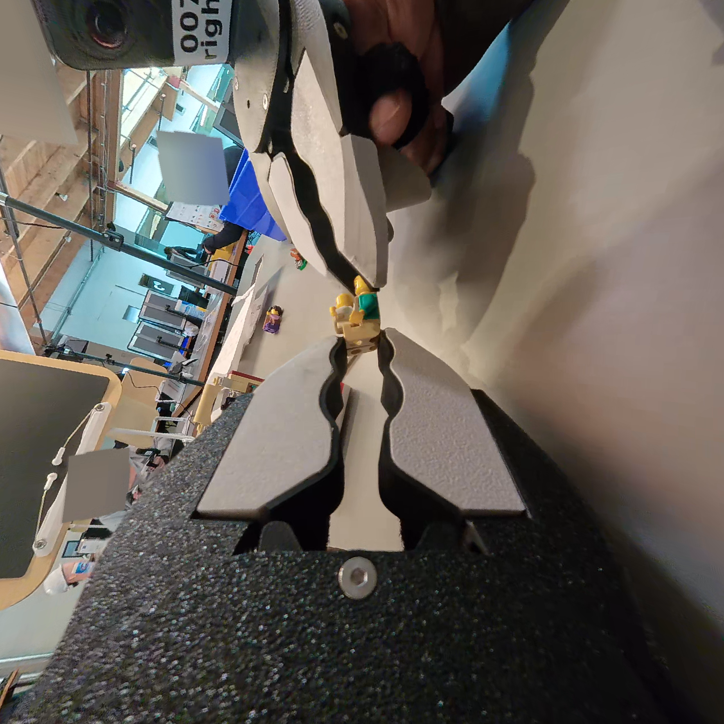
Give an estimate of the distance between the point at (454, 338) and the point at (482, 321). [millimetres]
16 mm
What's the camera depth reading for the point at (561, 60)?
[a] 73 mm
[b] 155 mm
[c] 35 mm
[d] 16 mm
[b] 155 mm
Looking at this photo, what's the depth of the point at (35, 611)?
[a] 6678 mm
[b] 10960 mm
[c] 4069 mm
[c] 4069 mm
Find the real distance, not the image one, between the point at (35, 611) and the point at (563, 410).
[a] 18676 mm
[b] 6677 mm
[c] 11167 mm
[b] 6677 mm
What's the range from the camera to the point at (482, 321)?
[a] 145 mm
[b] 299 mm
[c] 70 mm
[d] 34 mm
[a] 145 mm
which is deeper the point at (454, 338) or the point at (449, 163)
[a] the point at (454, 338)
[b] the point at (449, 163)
[b] the point at (449, 163)
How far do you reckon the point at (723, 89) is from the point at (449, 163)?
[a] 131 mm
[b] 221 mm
[a] 131 mm
